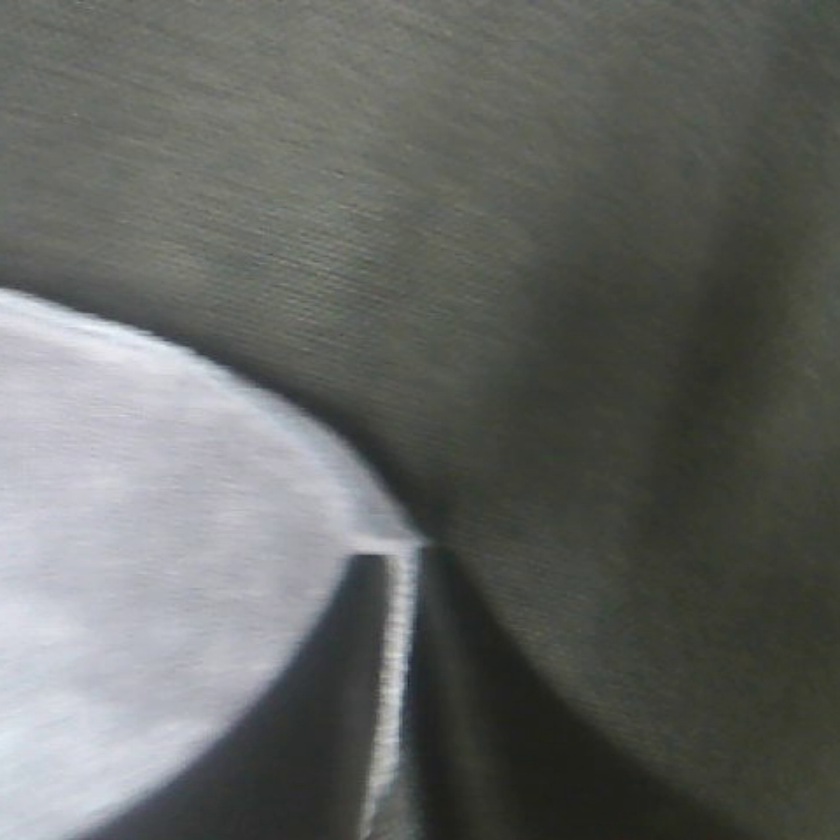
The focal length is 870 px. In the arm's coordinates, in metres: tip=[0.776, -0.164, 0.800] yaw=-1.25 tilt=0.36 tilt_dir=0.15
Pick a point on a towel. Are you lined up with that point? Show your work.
Towel: at (51, 527)
Spot straight below the gripper: (379, 554)
Gap right in the picture ≈ -0.060 m
Gap up in the picture ≈ 0.005 m
Picture right, in the arm's axes = (cos(yaw), sin(yaw)) = (cos(-1.25), sin(-1.25)) = (0.315, -0.949)
Picture up, in the arm's axes = (-sin(yaw), cos(yaw)) = (0.949, 0.315)
Move = gap right * picture right + gap up * picture up = -0.060 * (0.315, -0.949) + 0.005 * (0.949, 0.315) = (-0.014, 0.059) m
New position = tip + move = (0.776, -0.164) + (-0.014, 0.059) = (0.762, -0.105) m
Length of the move = sqrt((-0.014)^2 + 0.059^2) = 0.061 m
Lined up (within 0.02 m)? 0.061 >= 0.02, so no
